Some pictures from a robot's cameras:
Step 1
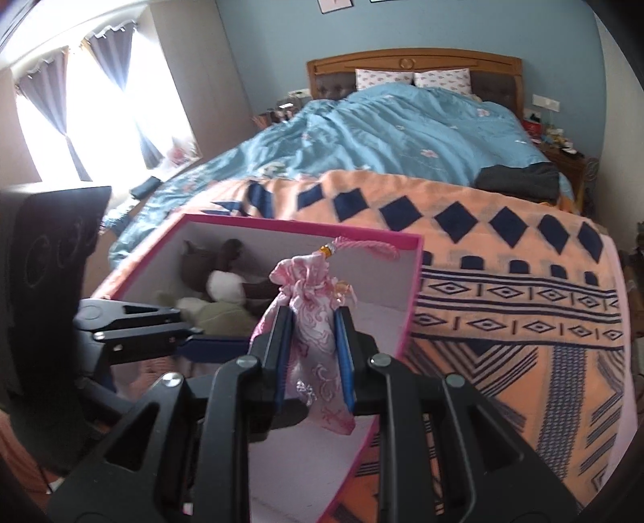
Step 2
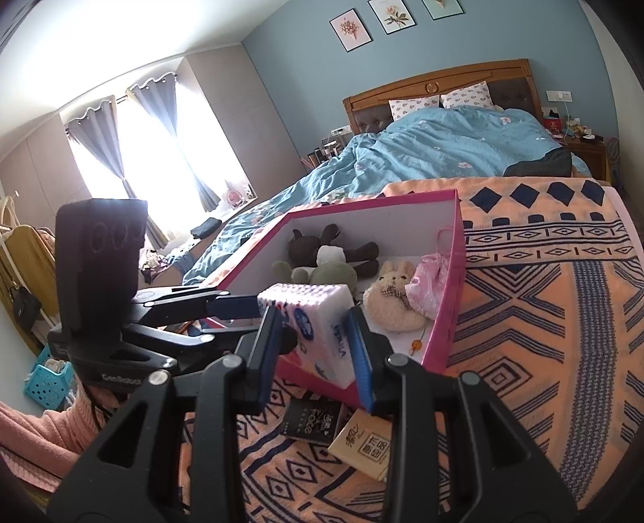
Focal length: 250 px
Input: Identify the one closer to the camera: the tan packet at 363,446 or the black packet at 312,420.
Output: the tan packet
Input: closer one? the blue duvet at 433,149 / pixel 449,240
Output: pixel 449,240
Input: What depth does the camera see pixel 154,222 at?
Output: 211.0cm
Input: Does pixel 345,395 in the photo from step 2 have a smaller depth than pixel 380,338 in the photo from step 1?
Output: yes
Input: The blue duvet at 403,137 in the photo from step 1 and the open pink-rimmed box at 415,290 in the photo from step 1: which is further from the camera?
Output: the blue duvet
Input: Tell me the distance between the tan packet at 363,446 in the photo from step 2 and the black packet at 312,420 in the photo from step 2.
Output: 6.5cm
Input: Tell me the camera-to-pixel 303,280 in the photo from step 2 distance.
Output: 34.3cm
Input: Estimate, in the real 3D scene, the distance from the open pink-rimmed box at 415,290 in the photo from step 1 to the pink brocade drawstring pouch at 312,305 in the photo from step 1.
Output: 6.4cm
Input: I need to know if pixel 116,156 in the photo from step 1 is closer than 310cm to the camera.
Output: yes
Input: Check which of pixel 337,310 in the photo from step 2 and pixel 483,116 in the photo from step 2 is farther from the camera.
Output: pixel 483,116 in the photo from step 2
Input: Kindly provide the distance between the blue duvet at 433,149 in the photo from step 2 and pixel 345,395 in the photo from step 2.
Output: 120.1cm
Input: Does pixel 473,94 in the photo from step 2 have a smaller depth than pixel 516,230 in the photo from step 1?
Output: no
